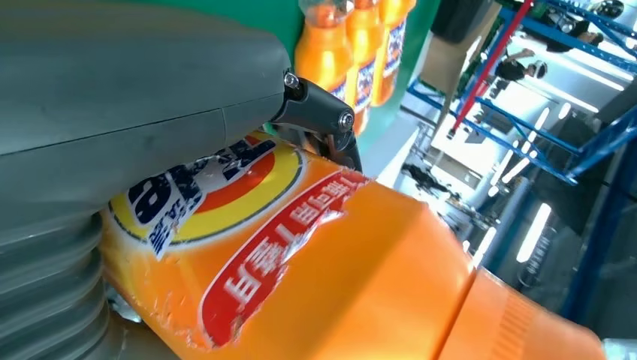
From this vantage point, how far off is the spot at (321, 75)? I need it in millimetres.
430 mm.

